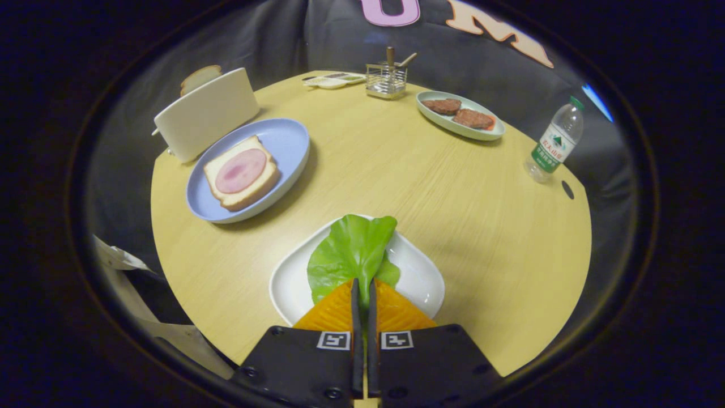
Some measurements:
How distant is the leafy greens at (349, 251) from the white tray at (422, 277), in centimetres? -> Roughly 7.4 centimetres
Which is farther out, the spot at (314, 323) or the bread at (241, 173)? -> The bread at (241, 173)
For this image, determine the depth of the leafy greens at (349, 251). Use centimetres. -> Roughly 14.7 centimetres
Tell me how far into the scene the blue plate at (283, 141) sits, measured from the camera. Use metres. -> Roughly 0.255 metres
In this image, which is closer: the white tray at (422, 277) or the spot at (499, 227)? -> The white tray at (422, 277)
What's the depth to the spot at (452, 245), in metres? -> Roughly 0.184 metres
